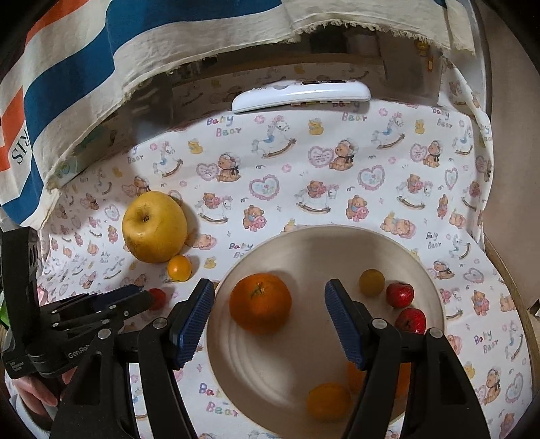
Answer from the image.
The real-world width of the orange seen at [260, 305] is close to 5cm.
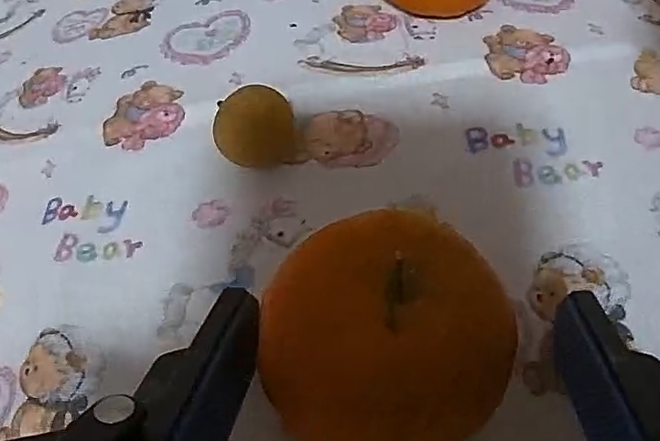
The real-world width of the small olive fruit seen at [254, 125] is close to 2cm.
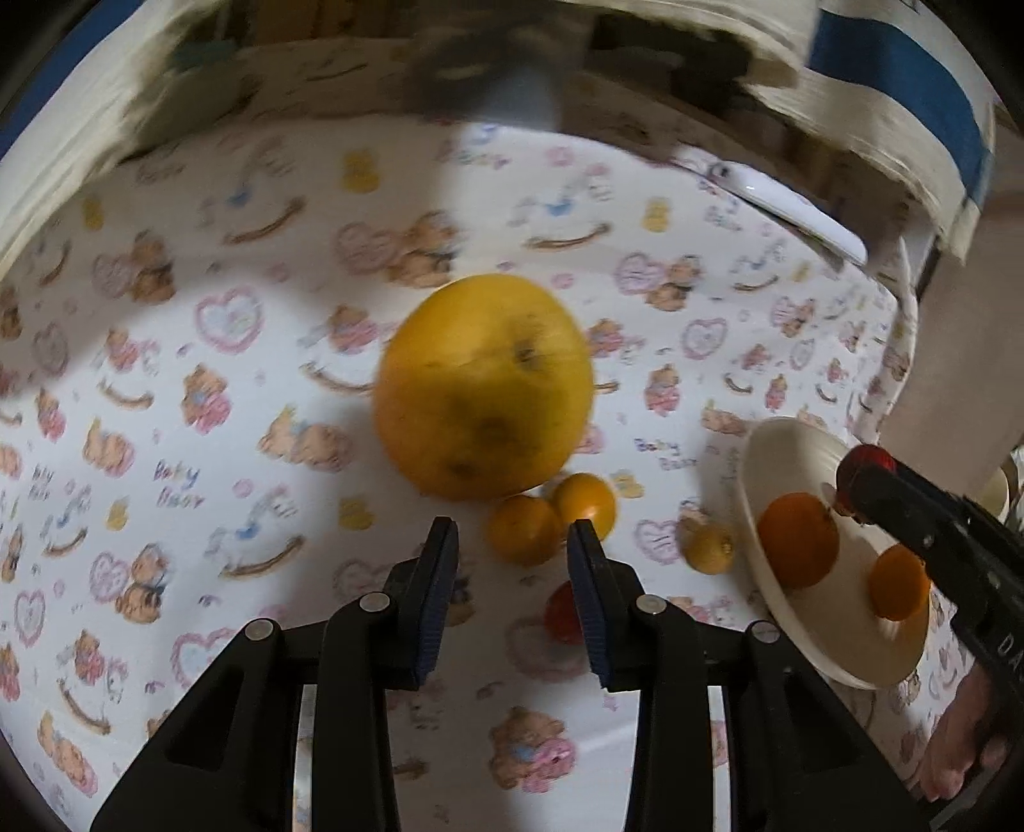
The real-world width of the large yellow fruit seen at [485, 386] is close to 8cm.
